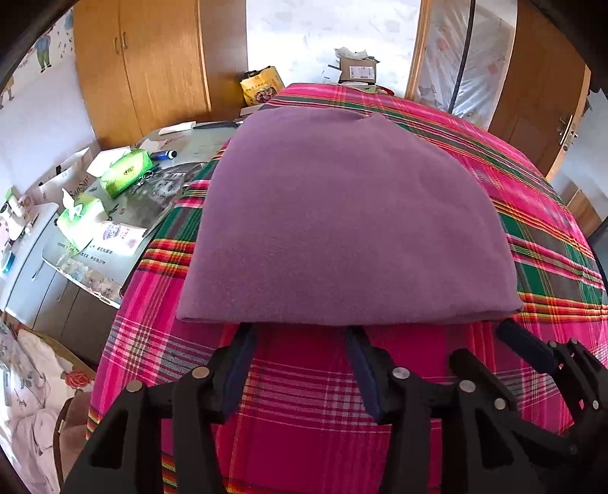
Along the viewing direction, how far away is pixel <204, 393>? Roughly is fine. About 7 cm
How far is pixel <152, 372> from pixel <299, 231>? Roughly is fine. About 12 cm
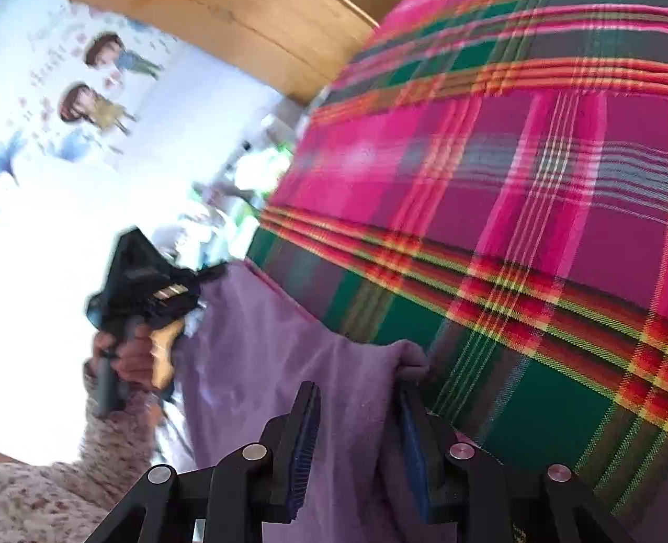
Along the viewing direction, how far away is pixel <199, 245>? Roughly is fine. About 120 cm
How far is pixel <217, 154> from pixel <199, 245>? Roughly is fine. About 53 cm
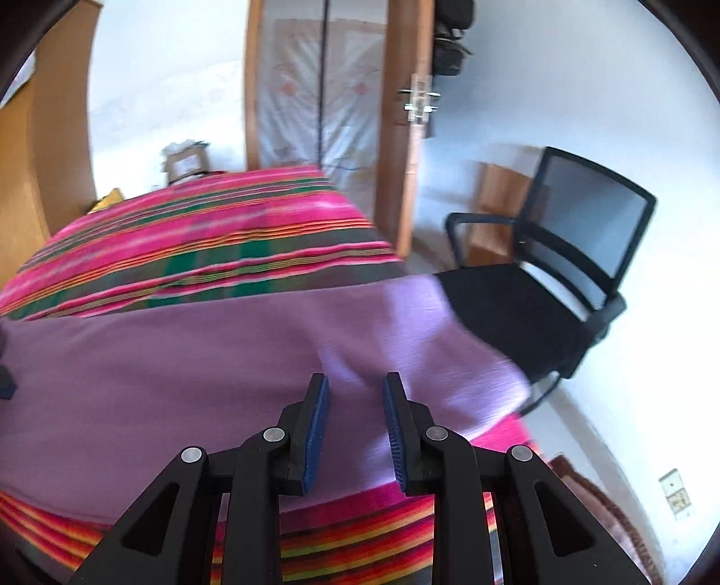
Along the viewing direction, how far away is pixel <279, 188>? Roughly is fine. About 42 cm
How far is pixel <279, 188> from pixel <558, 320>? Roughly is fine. About 80 cm
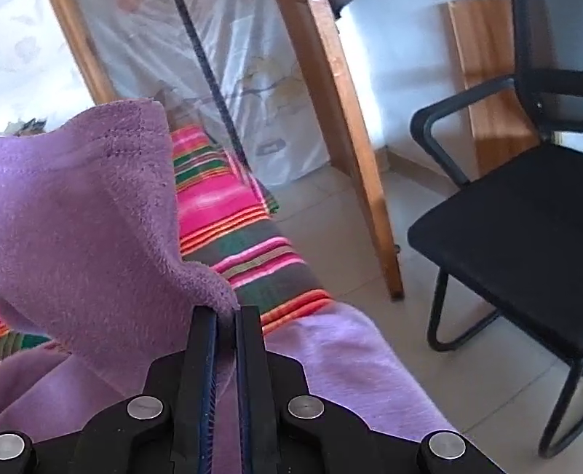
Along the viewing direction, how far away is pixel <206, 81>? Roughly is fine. About 179 cm
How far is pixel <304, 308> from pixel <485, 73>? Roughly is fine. About 103 cm
